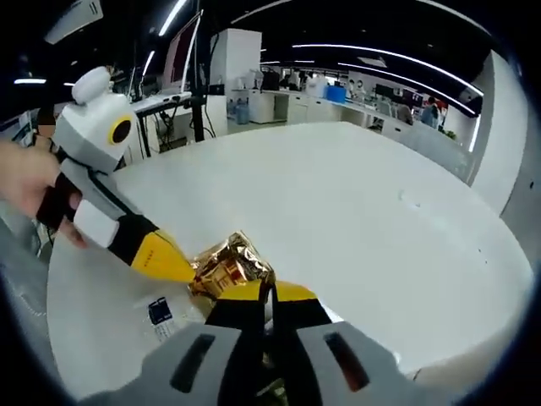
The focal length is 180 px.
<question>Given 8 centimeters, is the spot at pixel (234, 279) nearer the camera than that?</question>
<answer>No</answer>
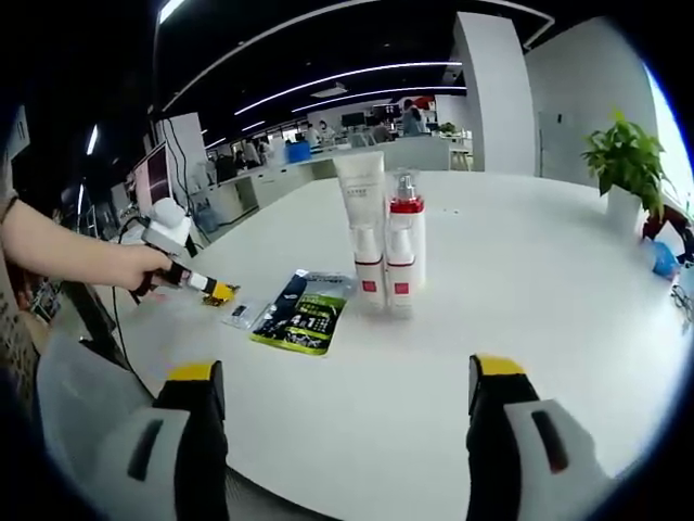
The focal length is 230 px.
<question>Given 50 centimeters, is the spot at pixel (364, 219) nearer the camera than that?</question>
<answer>Yes</answer>
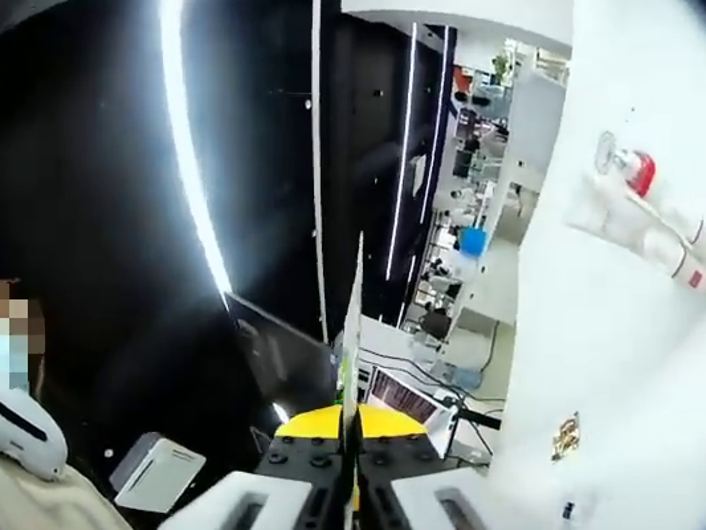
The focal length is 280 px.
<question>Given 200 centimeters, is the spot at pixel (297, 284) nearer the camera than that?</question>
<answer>No</answer>
